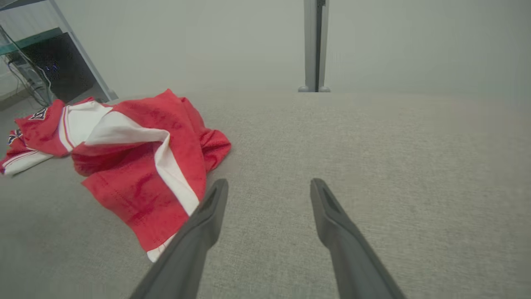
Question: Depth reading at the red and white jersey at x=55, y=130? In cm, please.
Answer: 38.7

